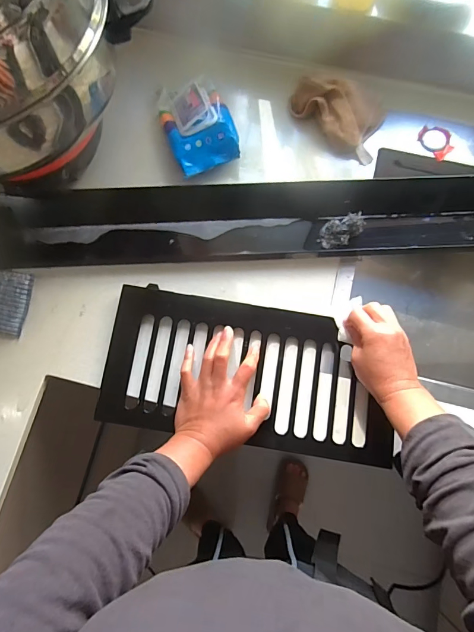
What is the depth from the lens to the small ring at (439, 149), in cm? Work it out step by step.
Opposite edges: (423, 126), (450, 152)
True size parallel to the image plane ≈ 6.0 cm
Size in the image = √((450 - 423)² + (152 - 126)²) = 37 px
Focal length ≈ 370 px
Distance = focal length · true size / size in the image = 370 · 6.0 / 37 = 60.0 cm
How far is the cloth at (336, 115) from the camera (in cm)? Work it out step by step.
Opposite edges: (293, 92), (372, 159)
True size parallel to the image plane ≈ 16.2 cm
Size in the image = √((372 - 293)² + (159 - 92)²) = 104 px
Distance = focal length · true size / size in the image = 370 · 16.2 / 104 = 57.6 cm
